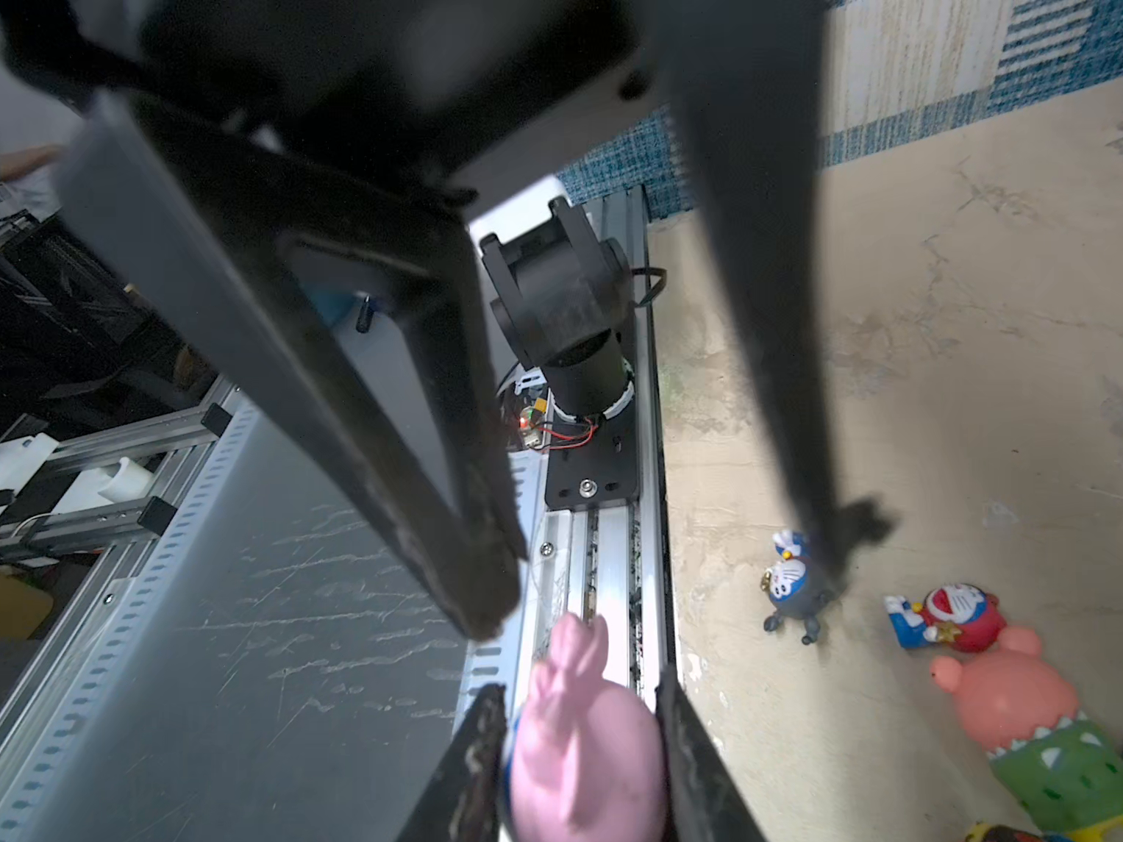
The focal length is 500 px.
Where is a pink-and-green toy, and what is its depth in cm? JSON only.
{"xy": [1013, 703], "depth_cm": 19.2}
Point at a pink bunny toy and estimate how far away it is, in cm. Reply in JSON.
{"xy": [585, 771], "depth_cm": 7.0}
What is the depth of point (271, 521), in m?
0.46
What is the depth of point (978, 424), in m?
0.30
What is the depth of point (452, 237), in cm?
10.9
